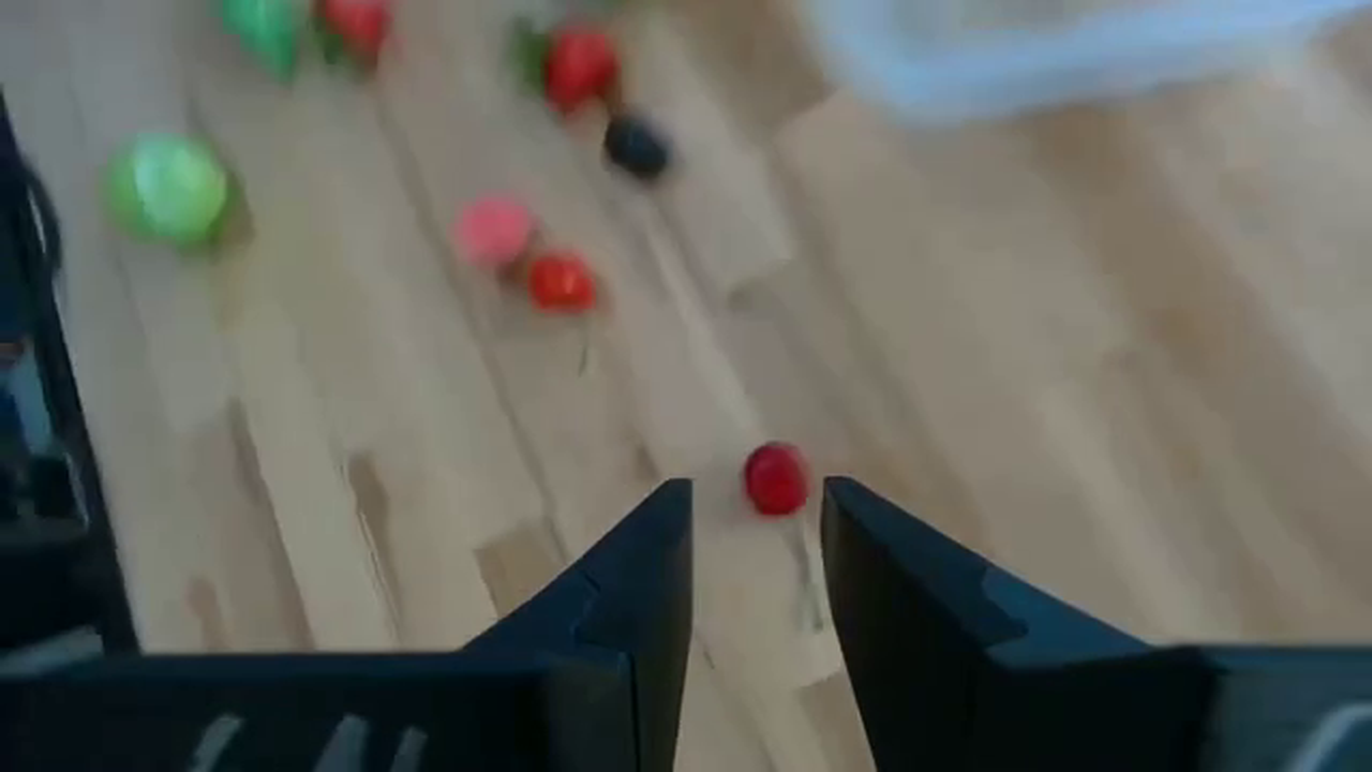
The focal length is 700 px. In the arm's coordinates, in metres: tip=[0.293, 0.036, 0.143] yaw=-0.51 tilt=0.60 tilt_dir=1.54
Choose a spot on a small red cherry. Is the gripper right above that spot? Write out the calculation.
Small red cherry: at (774, 477)
Spot straight below the gripper: (853, 507)
Error right in the picture ≈ -0.026 m
Error up in the picture ≈ 0.010 m
Picture right, in the arm's axes = (cos(yaw), sin(yaw)) = (cos(-0.51), sin(-0.51)) = (0.873, -0.488)
Picture up, in the arm's axes = (-sin(yaw), cos(yaw)) = (0.488, 0.873)
Move = error right × picture right + error up × picture up = -0.026 × (0.873, -0.488) + 0.010 × (0.488, 0.873) = (-0.018, 0.021) m
New position = tip + move = (0.293, 0.036) + (-0.018, 0.021) = (0.275, 0.057) m
Distance to move = √((-0.018)² + 0.021²) = 0.028 m
Lined up (within 0.02 m)? 0.028 ≥ 0.02, so no
